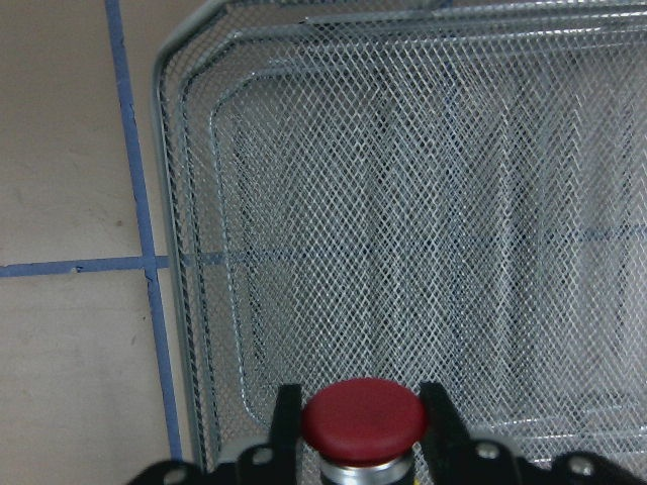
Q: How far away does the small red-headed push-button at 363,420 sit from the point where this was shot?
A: 13.3 cm.
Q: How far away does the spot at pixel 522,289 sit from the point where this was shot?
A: 34.9 cm.
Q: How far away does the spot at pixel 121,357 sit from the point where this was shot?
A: 38.2 cm.
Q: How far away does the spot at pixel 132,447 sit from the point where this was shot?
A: 39.8 cm.
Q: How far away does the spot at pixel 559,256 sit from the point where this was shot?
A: 34.6 cm.
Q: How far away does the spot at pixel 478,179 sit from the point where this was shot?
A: 33.3 cm.
